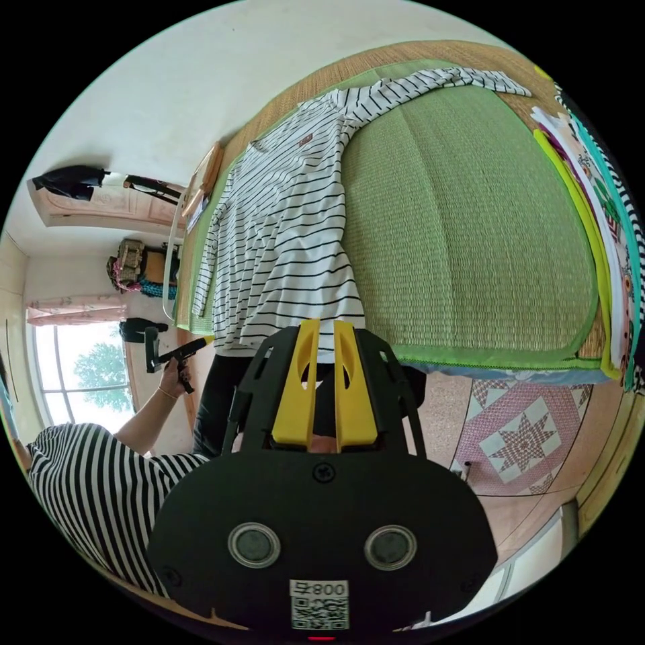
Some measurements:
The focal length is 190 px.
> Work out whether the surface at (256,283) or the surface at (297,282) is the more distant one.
the surface at (256,283)
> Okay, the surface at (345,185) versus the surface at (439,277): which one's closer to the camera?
the surface at (439,277)
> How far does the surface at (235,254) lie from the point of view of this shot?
25.7 inches
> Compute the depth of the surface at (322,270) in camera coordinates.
16.2 inches
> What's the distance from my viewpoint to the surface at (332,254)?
15.4 inches
